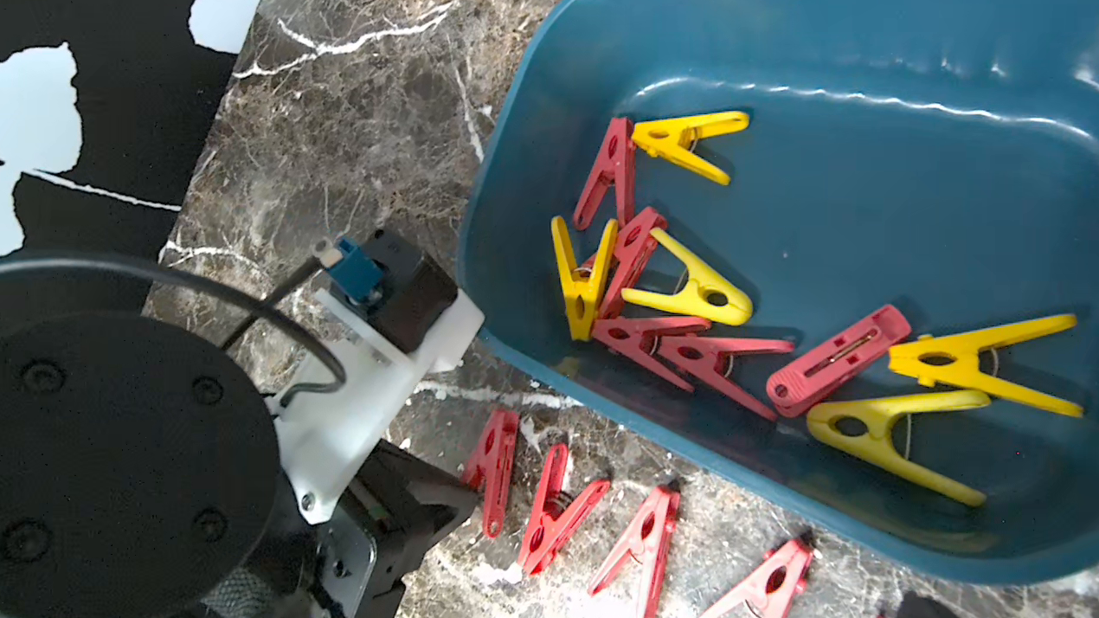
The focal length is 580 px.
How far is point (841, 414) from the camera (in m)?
0.215
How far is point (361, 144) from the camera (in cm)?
42.8
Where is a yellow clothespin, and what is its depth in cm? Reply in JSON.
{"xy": [938, 358], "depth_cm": 20.9}
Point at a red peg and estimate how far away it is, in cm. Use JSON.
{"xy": [644, 543], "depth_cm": 24.5}
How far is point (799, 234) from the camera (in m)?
0.248
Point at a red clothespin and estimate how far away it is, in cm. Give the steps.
Pixel: (834, 363)
Edges: (773, 404), (901, 314)
Span in pixels = sqrt((901 - 773)^2 + (404 - 314)^2) = 156 px
Actual span: about 5.7 cm
Depth = focal length * actual span / span in pixels = 580 * 5.7 / 156 = 21.2 cm
